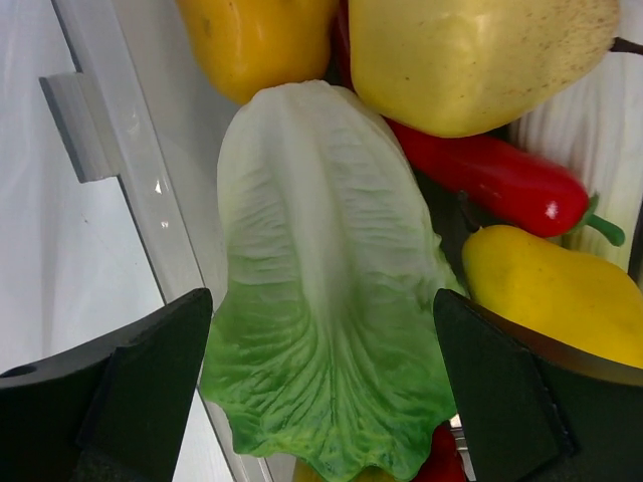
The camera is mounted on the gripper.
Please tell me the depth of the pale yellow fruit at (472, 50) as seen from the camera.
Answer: 11.6 cm
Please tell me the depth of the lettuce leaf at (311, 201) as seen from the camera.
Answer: 13.0 cm
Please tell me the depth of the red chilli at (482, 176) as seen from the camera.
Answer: 16.3 cm
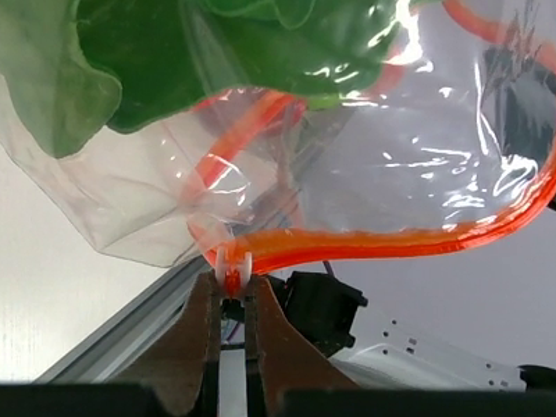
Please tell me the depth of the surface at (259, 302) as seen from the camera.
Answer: 11.8 cm
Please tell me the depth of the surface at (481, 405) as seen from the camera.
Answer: 3.3 cm
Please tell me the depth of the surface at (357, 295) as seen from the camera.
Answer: 58.4 cm
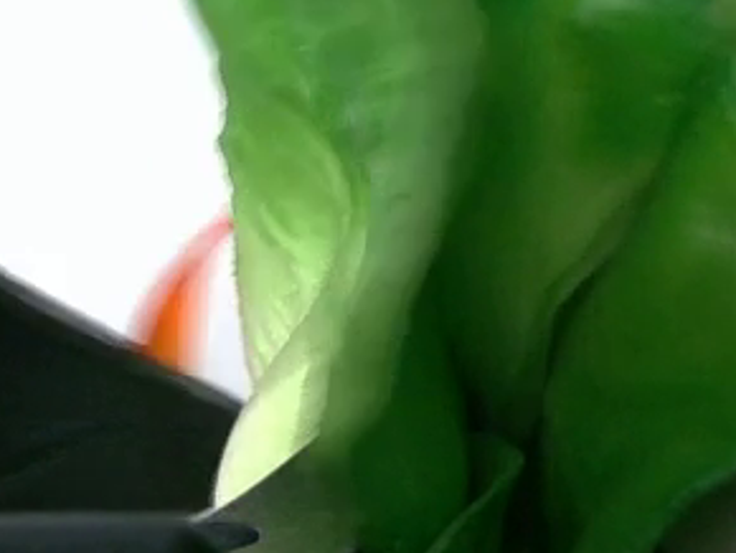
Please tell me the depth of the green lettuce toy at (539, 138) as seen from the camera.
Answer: 8.1 cm
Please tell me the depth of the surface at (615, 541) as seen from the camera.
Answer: 7.2 cm
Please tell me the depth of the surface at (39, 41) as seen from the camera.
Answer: 62.6 cm
